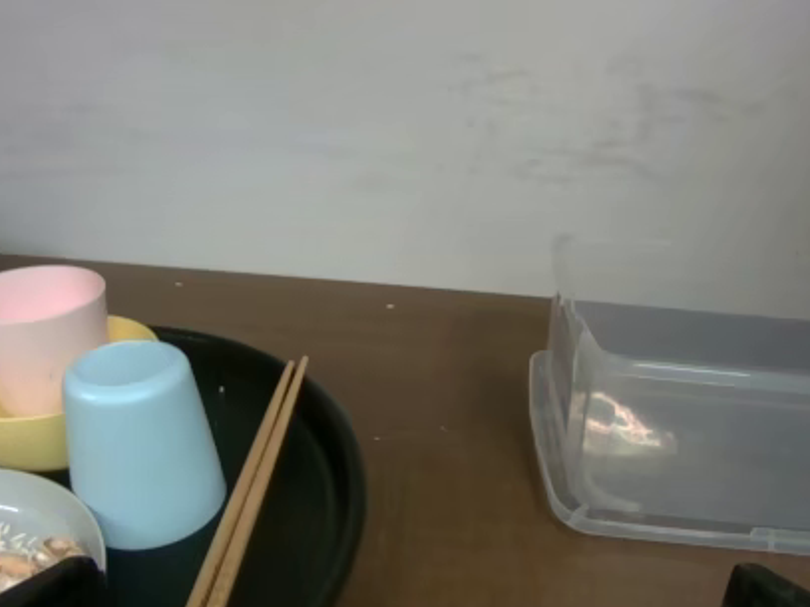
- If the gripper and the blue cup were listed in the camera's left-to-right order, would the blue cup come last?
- no
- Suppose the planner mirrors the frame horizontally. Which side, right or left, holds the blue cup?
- right
